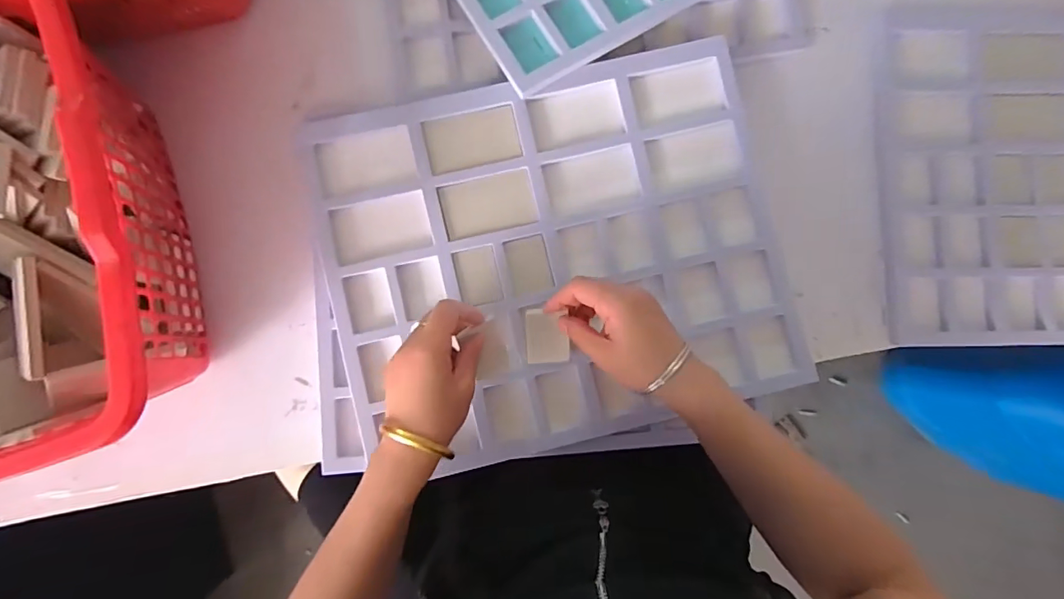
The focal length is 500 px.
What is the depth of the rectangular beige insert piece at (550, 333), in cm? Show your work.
Opposite edges: (541, 308), (541, 364)
Actual span ≈ 5.1 cm
Span in pixels = 364 - 308 = 56 px
Depth = focal length × actual span / span in pixels = 500 × 5.1 / 56 = 45.5 cm
